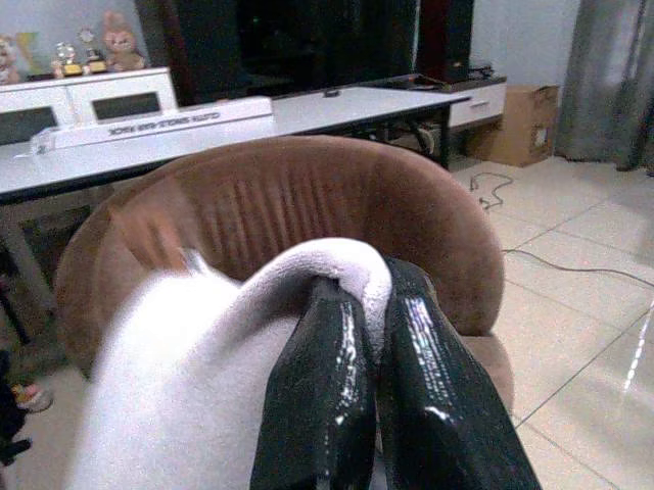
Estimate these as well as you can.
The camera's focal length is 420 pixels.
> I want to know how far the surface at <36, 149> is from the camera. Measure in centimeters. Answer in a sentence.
Its depth is about 116.4 centimeters.
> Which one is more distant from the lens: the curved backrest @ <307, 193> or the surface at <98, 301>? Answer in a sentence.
The curved backrest @ <307, 193> is farther.
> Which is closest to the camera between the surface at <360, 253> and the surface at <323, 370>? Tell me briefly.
The surface at <323, 370>, I think.
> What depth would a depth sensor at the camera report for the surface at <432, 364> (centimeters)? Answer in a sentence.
That's 6.4 centimeters.
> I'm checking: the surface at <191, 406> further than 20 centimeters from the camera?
no
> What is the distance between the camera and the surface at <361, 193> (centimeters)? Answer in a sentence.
That's 93.1 centimeters.
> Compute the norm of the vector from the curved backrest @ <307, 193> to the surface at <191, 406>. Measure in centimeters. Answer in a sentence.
They're about 85.5 centimeters apart.
